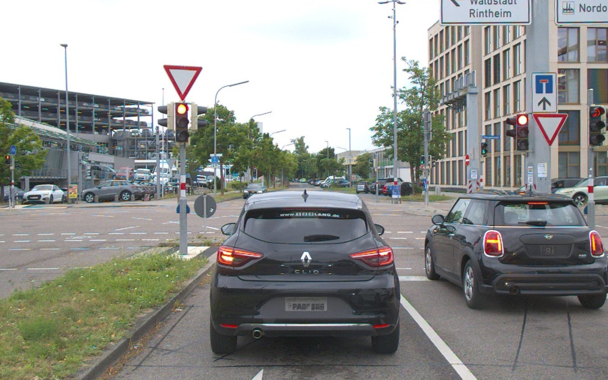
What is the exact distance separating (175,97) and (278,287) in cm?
1114

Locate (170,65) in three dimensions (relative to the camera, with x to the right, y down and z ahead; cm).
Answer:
(-284, -251, 1354)

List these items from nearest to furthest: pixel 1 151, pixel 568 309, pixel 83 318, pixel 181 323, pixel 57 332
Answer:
pixel 57 332 → pixel 83 318 → pixel 181 323 → pixel 568 309 → pixel 1 151

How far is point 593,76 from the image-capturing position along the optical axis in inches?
2225

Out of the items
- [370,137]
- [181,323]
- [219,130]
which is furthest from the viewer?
[370,137]

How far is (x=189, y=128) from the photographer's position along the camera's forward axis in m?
66.5

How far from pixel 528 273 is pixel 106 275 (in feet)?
18.8

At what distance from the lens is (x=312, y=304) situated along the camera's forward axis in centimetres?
529

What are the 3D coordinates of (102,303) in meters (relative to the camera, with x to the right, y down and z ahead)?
(-2.30, 1.25, 7.37)

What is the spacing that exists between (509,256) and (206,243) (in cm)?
966

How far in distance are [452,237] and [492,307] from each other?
99 cm

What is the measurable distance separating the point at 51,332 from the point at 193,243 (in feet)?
33.3

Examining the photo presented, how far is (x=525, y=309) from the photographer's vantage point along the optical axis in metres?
7.87

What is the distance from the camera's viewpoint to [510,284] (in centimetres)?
748

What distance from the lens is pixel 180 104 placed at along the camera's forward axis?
51.5ft

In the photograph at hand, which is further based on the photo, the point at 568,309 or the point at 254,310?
the point at 568,309

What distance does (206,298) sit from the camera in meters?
8.62

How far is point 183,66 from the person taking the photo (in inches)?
535

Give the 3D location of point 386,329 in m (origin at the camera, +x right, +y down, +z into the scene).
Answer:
(0.71, 1.14, 5.45)

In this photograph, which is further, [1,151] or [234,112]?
[234,112]

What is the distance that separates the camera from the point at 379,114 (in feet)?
188

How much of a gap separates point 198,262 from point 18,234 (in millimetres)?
11518

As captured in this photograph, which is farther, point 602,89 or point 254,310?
point 602,89
